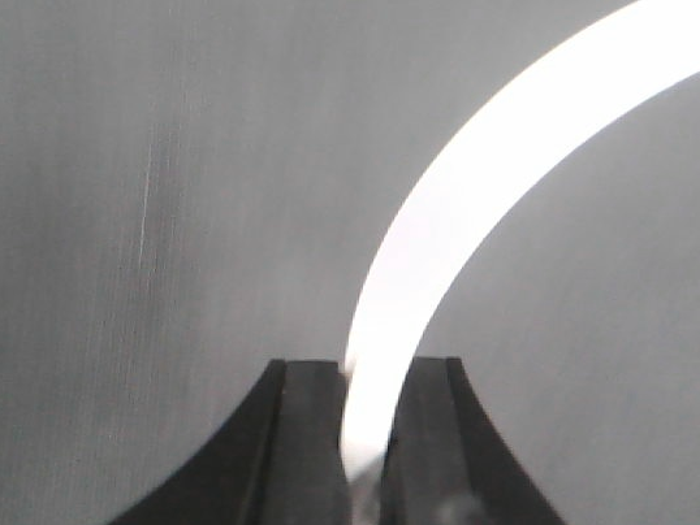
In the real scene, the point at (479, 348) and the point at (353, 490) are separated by 26.0cm, point to point.
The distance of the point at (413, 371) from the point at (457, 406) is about 1.0cm.
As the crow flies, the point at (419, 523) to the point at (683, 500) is 32.8cm.
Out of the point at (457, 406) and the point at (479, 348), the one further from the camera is the point at (479, 348).
